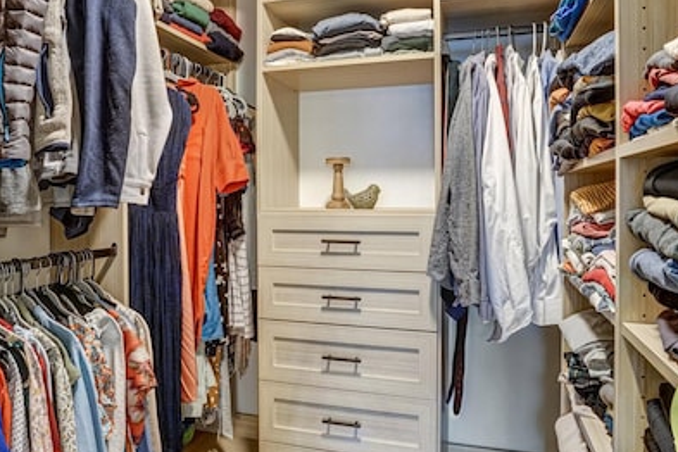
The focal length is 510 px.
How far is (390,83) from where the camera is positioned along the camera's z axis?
83.2 inches

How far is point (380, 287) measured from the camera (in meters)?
1.79

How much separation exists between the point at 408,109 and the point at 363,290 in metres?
0.81

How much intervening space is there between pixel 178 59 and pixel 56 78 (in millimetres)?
883

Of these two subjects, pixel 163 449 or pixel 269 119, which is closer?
pixel 163 449

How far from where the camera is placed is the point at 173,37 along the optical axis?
5.79ft

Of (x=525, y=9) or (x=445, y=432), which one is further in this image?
(x=445, y=432)

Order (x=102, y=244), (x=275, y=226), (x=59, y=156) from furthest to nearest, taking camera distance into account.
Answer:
(x=275, y=226), (x=102, y=244), (x=59, y=156)

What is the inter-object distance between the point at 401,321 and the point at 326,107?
100 centimetres

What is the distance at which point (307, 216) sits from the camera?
6.07 feet

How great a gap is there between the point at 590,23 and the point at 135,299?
5.01 ft

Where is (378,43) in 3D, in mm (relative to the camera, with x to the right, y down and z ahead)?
(145, -687, 1874)

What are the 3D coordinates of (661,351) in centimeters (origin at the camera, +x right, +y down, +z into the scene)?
(45, 17, 75)

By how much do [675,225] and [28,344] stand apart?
1226mm

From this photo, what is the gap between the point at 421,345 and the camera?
5.77ft

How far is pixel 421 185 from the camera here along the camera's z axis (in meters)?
2.15

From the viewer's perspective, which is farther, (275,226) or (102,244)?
(275,226)

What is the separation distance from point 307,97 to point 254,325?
103 centimetres

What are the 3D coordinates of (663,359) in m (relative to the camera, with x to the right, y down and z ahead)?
(0.44, 0.18, 0.72)

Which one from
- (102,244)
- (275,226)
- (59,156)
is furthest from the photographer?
(275,226)

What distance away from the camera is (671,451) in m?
0.78

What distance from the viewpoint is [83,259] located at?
1.45 metres

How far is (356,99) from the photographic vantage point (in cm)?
219
